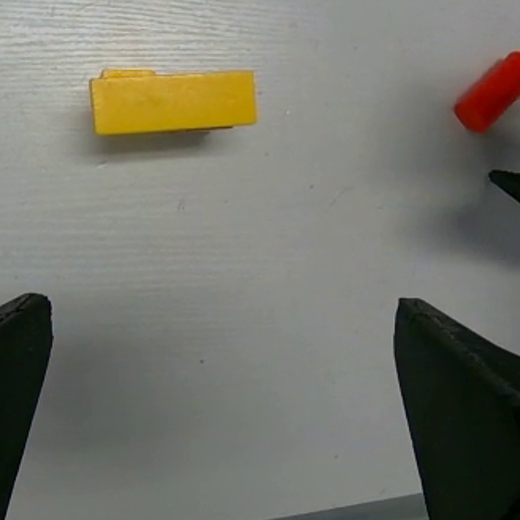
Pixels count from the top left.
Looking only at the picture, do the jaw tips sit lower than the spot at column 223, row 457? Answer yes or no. No.
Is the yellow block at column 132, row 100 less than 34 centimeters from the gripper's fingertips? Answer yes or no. Yes.
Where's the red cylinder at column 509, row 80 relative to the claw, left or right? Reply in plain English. To center on the red cylinder at column 509, row 80, the arm must translate right.
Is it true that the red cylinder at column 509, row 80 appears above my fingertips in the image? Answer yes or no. Yes.
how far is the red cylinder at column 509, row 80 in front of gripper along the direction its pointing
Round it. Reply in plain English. The gripper's remaining advance to be level with the red cylinder at column 509, row 80 is 23 centimeters.
